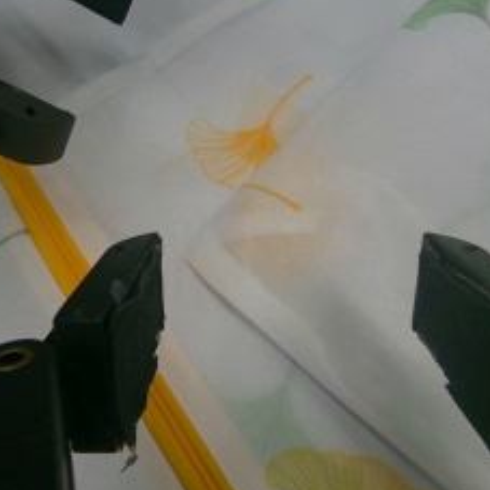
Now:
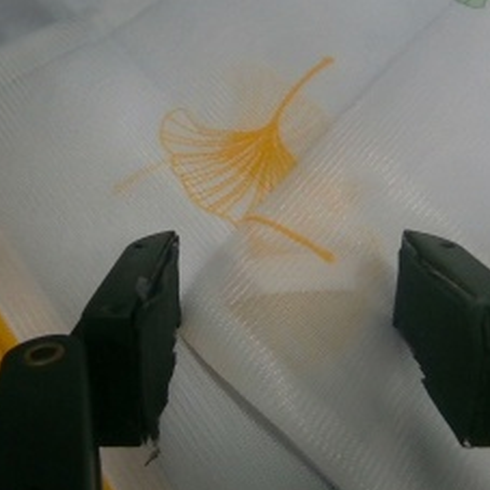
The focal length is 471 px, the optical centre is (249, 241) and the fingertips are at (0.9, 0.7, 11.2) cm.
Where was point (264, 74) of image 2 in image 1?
[262, 90]
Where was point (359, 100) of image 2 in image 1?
[329, 102]
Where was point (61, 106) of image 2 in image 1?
[122, 122]
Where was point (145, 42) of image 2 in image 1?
[179, 74]
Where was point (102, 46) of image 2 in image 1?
[150, 79]
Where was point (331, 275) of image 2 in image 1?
[300, 223]
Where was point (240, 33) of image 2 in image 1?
[247, 63]
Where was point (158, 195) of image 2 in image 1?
[184, 175]
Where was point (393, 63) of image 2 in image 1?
[355, 75]
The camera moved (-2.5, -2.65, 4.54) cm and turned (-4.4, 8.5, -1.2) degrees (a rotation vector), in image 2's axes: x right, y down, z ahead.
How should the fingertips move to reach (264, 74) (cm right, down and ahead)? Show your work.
In image 1: (262, 90)
Lens distortion: small
Without the rotation = (262, 90) rotated by (4.4, -8.5, 1.2) degrees = (195, 47)
Disparity in x = 195 - 264 = -69 px
Pixels from centre = 195 - 249 = -54 px
Depth = (focal length * move right - pixels from centre * move ahead) / disparity = (471 * (-2.5) - (-54) * 4.54) / (-69) = (-1177.5 - (-245.16)) / (-69) = -932.34 / (-69) = 13.5 cm
Right of the camera = (x - centre x) * depth / focal length = (264 - 249) * 13.5 / 471 = 0.4 cm
Down from the camera = (y - centre y) * depth / focal length = (74 - 241) * 13.5 / 471 = -4.8 cm
Offset = (right, down, depth) - fingertips = (0.4, -4.8, 13.5) - (0.9, 0.7, 11.2) = (-0.5, -5.5, 2.3) cm
Between the fingers? no
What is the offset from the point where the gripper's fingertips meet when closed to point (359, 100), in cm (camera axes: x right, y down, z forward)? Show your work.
In image 1: (329, 102)
Lens distortion: small
Without the rotation = (329, 102) rotated by (4.4, -8.5, 1.2) degrees = (263, 65)
Disparity in x = 263 - 359 = -96 px
Pixels from centre = 263 - 249 = 14 px
Depth = (focal length * move right - pixels from centre * move ahead) / disparity = (471 * (-2.5) - 14 * 4.54) / (-96) = (-1177.5 - 63.56) / (-96) = -1241.06 / (-96) = 12.9 cm
Right of the camera = (x - centre x) * depth / focal length = (359 - 249) * 12.9 / 471 = 3.0 cm
Down from the camera = (y - centre y) * depth / focal length = (100 - 241) * 12.9 / 471 = -3.9 cm
Offset = (right, down, depth) - fingertips = (3.0, -3.9, 12.9) - (0.9, 0.7, 11.2) = (2.1, -4.6, 1.7) cm
Between the fingers? no
